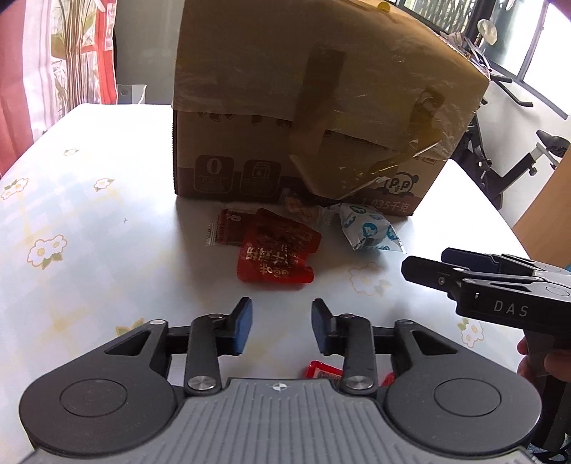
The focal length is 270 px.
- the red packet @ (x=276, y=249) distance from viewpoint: 8.7 in
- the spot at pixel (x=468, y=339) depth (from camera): 8.3 in
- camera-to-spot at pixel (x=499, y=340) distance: 8.5 in
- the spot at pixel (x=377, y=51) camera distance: 6.2 in
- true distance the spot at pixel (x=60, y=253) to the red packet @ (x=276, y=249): 7.7 in
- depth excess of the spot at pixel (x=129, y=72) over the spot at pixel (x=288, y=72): 33.0 in
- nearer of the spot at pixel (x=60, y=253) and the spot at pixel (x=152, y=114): the spot at pixel (x=60, y=253)
